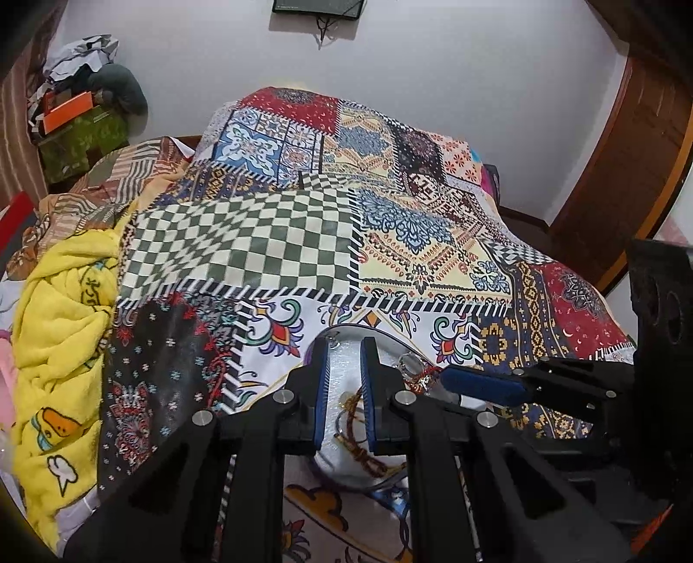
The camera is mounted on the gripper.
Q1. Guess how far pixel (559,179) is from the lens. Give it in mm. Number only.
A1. 1482

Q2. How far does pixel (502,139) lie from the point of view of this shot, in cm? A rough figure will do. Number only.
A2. 129

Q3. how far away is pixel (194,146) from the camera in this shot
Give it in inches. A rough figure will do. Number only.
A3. 27

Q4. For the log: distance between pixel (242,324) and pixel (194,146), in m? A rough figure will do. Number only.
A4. 0.80

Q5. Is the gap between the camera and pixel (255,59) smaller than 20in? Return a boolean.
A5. false

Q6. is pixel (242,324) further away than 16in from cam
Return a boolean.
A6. false

